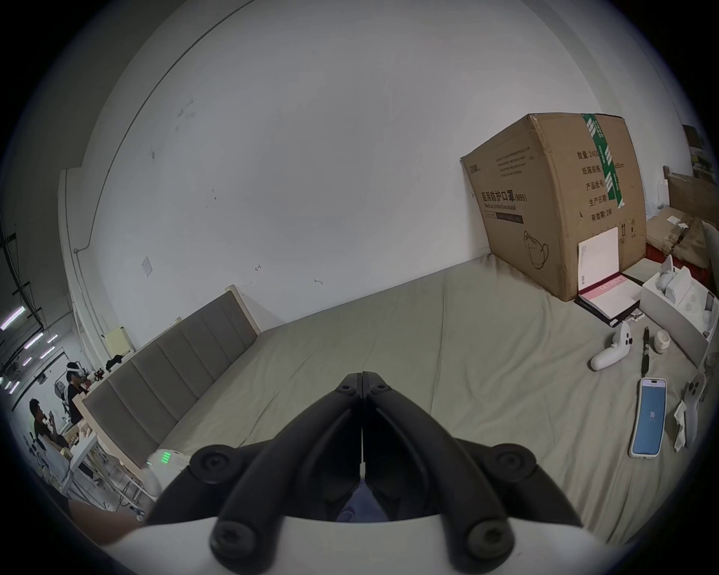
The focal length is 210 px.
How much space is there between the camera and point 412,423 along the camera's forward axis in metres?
0.065

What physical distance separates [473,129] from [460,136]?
3.37 inches

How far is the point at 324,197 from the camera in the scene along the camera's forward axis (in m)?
1.000

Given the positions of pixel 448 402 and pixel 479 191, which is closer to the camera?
pixel 448 402

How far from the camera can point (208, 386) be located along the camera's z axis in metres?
0.831

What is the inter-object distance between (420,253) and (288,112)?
3.435 feet

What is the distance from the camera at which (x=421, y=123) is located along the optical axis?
794mm

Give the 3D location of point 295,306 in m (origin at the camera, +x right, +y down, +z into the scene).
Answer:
(-0.386, 0.115, 1.248)

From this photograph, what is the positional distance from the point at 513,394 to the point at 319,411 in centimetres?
40.1

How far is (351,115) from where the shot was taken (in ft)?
2.709

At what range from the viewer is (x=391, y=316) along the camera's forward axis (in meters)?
0.796

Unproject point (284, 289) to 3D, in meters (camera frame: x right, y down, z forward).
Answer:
(-0.445, 0.011, 1.220)

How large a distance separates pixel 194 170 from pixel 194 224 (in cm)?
38.6

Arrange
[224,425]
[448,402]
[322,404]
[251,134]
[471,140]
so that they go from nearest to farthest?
[322,404] → [448,402] → [224,425] → [471,140] → [251,134]

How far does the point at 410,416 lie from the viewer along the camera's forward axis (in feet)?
0.227

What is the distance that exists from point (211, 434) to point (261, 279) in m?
0.924

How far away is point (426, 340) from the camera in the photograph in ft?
1.877

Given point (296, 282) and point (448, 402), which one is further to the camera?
point (296, 282)

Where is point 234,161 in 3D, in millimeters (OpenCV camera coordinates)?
(-746, -757, 979)

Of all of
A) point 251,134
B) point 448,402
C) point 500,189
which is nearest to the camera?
point 448,402

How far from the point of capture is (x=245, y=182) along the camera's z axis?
3.345 feet

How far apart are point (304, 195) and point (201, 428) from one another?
3.754 ft

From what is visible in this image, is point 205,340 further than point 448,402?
Yes
